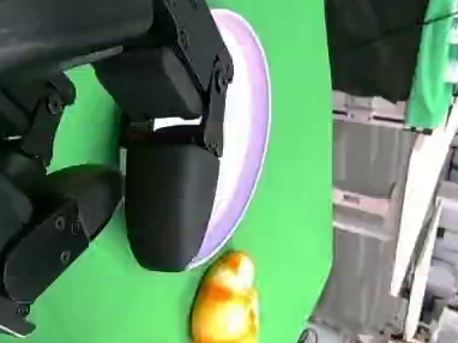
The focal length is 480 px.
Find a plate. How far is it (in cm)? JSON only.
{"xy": [253, 101], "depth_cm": 42.9}
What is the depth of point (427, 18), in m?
0.934
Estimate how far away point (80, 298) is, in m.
0.318
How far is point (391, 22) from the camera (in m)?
0.975
